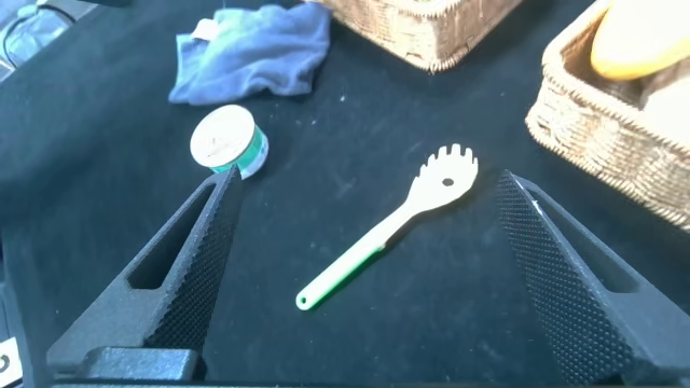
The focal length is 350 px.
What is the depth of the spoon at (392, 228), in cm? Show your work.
True size ≈ 16.5 cm
Endpoints: (322, 300), (471, 150)
Apparent size = √((471 - 322)² + (300 - 150)²) = 211 px
Depth = focal length · true size / apparent size = 350 · 16.5 / 211 = 27.4 cm
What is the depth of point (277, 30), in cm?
38.1
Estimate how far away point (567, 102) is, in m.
0.226
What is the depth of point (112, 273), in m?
0.337
